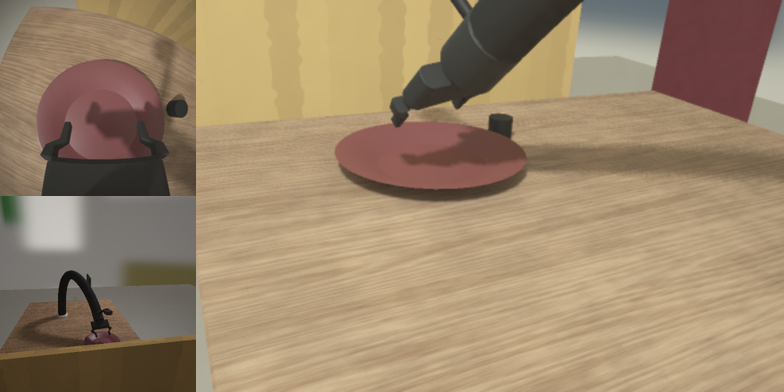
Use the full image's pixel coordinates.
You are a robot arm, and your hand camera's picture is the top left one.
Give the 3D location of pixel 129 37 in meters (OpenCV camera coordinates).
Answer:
(0.064, -0.125, 0.224)

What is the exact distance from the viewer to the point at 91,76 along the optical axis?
0.20m

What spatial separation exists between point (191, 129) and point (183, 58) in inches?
6.62

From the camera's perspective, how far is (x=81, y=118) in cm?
20.4

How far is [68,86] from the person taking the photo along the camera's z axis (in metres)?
0.20

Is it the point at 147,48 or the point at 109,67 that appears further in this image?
the point at 147,48

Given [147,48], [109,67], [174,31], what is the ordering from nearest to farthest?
[109,67] → [147,48] → [174,31]

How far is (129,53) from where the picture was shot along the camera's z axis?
8.69 inches

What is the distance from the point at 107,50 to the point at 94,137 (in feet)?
0.53

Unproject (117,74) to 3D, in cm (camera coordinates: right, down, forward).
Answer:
(3.3, -4.0, 20.2)

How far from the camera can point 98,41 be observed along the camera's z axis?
0.724 feet

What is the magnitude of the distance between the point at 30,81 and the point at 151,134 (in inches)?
9.71

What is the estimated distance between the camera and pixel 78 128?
0.20 meters

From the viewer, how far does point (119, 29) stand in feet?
0.74

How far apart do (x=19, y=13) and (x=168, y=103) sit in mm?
1921

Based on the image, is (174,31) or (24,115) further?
(174,31)

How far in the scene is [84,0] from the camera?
465 mm
